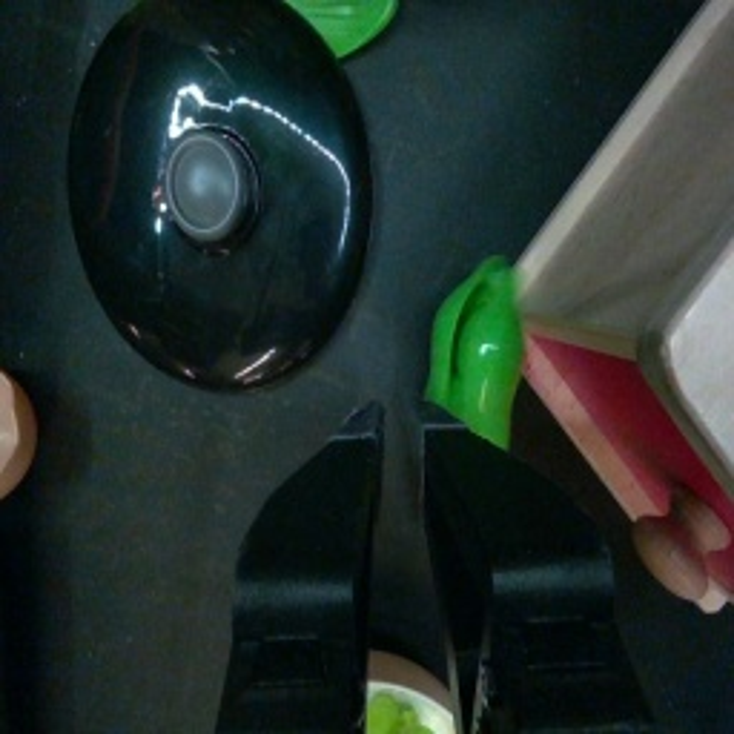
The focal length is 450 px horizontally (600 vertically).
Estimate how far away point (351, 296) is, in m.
0.18
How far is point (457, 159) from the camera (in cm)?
18.3
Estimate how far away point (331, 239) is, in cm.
17.1
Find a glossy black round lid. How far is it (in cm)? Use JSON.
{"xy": [219, 193], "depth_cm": 15.0}
